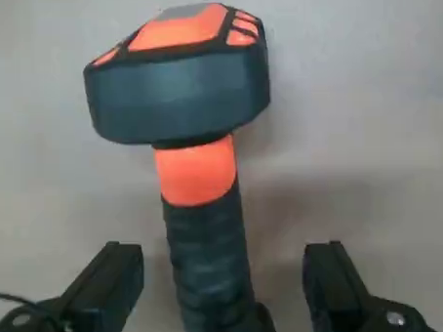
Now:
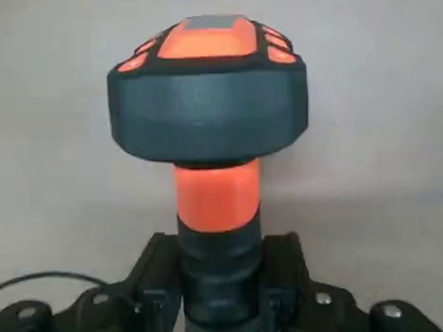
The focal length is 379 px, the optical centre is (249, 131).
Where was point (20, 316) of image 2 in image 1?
on the gripper
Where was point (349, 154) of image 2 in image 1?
[331, 54]
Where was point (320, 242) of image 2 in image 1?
[304, 156]
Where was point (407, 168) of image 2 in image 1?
[397, 66]
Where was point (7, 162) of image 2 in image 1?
out of view
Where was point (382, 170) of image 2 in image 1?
[369, 70]
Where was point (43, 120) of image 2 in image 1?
out of view
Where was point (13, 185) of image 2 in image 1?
out of view
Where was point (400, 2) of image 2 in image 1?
out of view
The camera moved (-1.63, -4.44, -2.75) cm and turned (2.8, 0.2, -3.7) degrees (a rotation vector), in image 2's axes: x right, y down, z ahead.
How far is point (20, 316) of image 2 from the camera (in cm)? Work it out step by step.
In image 1: it moves with the camera, so can't triangulate
Estimated depth: about 9.3 cm
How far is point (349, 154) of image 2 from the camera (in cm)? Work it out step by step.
In image 1: (331, 54)
Lens distortion: small
With the camera's turn undone = (331, 54) rotated by (-2.8, -0.2, 3.7) degrees = (333, 78)
Parallax in y = 78 - 154 = -76 px
Pixels from centre = 78 - 131 = -53 px
Depth = (focal length * move down - pixels from centre * move ahead) / parallax = (379 * (-4.44) - (-53) * (-2.75)) / (-76) = (-1682.76 - 145.75) / (-76) = -1828.51 / (-76) = 24.1 cm
